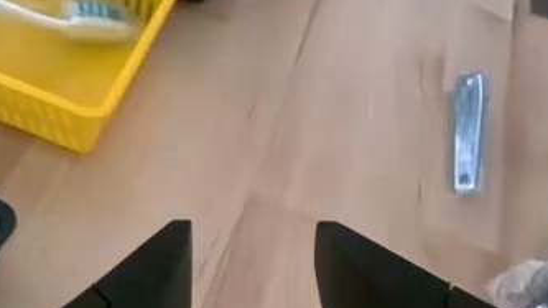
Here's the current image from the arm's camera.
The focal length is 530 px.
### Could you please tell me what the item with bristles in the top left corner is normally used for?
It looks like a toothbrush, which is normally used for cleaning teeth.

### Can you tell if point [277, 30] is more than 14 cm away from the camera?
yes

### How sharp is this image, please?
Somewhat blurry and soft.

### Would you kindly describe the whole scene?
The view looks down on a light wooden surface, with two black gripper fingers at the bottom edge. A yellow basket holding a brush is at the top left, and a shiny metal nail clipper lies on the right. Part of a clear or whitish crinkled item shows in the bottom right corner.

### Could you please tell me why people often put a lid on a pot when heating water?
A lid keeps heat in, so the water boils sooner.

